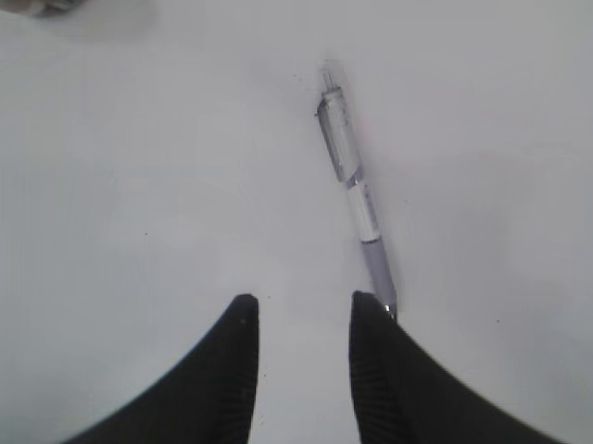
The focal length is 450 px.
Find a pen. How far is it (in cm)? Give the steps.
Location: (357, 190)
Endpoints: (320, 75), (396, 315)
Span in pixels = √((396 - 320)² + (315 - 75)²) = 252 px
Physical span ≈ 14.0 cm
Distance = focal length × physical span / span in pixels = 450 × 14.0 / 252 = 25.0 cm
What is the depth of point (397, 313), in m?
0.267
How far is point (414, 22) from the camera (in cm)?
23.0
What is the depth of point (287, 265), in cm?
26.1
